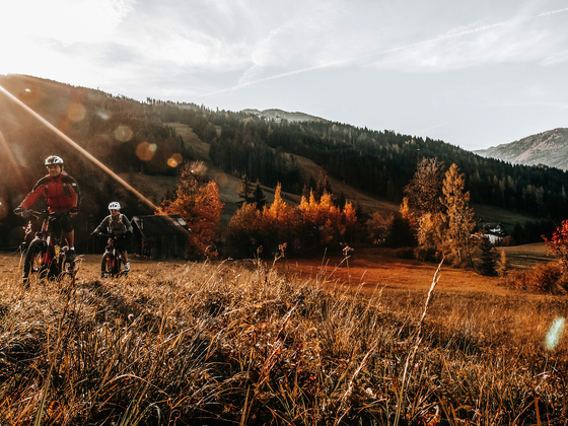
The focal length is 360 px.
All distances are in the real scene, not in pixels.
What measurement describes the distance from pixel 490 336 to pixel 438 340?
8.07ft

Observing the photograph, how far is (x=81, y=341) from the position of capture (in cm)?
270

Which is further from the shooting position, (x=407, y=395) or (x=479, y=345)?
(x=479, y=345)

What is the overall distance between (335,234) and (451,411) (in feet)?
229

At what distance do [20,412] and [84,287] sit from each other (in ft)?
16.3

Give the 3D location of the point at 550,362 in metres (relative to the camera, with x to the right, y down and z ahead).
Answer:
(5.18, 2.90, 7.74)

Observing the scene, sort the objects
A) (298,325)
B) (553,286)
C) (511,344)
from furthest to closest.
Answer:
(553,286), (511,344), (298,325)

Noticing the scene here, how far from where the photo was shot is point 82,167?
64828 millimetres

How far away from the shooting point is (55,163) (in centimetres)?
845

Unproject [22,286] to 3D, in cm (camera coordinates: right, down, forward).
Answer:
(-419, 117, 557)

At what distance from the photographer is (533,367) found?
6.35m

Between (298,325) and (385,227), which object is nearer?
(298,325)

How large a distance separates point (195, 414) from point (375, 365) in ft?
5.05

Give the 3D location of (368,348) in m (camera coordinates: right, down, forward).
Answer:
(0.81, 1.32, 3.74)

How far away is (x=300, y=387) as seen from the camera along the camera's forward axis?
262cm

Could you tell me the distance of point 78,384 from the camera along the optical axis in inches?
87.5

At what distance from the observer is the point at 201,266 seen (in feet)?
26.6

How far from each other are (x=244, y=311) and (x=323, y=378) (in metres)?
1.71

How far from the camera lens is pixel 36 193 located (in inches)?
325

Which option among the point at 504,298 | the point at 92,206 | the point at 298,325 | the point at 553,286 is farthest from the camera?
the point at 92,206

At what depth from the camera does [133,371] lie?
8.16 ft

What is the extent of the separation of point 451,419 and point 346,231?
246 feet

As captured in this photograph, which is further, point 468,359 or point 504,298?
point 504,298
